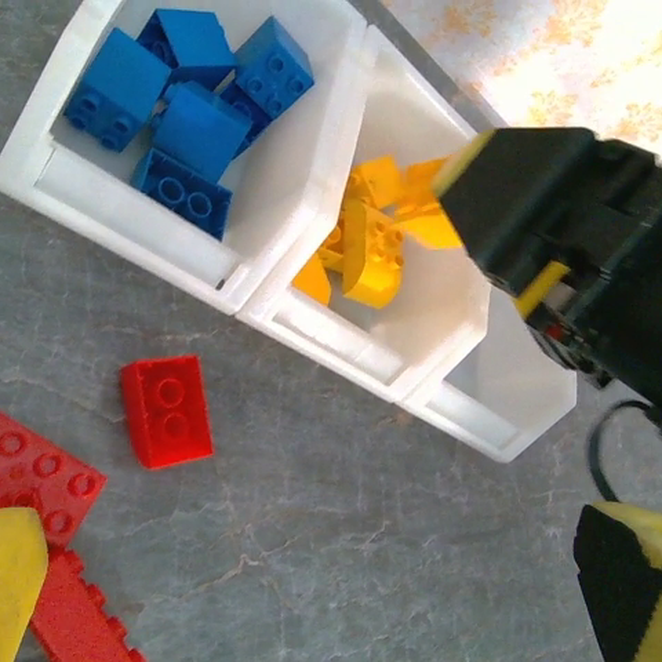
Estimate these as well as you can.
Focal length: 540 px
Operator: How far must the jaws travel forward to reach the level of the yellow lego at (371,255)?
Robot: About 23.6 cm.
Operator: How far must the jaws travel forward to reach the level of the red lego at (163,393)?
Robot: About 13.9 cm.
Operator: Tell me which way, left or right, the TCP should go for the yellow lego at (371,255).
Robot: Right.
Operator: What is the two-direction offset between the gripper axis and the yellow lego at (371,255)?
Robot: 3.7 cm to the right, then 2.6 cm down.
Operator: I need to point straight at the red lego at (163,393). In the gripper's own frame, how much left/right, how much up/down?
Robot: 6.5 cm to the left, then 6.0 cm down.
